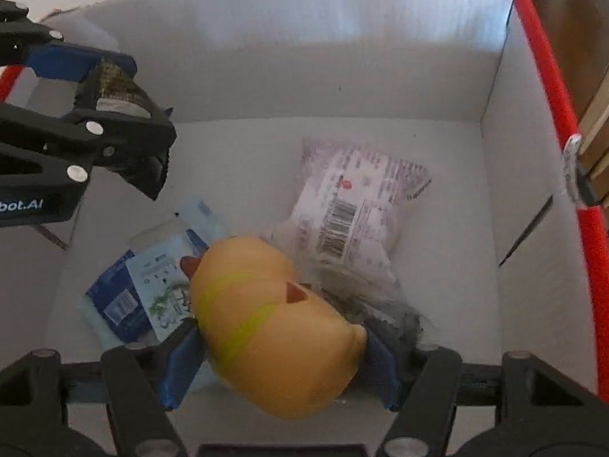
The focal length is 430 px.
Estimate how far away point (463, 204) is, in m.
0.231
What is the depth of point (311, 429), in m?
0.194
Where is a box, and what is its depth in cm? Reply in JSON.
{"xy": [433, 67], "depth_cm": 21.8}
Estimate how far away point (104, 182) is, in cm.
27.8
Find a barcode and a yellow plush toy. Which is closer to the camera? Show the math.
Barcode: pixel (341, 214), depth ≈ 18.4 cm
Yellow plush toy: pixel (278, 342), depth ≈ 11.5 cm
Comparison: 11.5 < 18.4
Answer: yellow plush toy
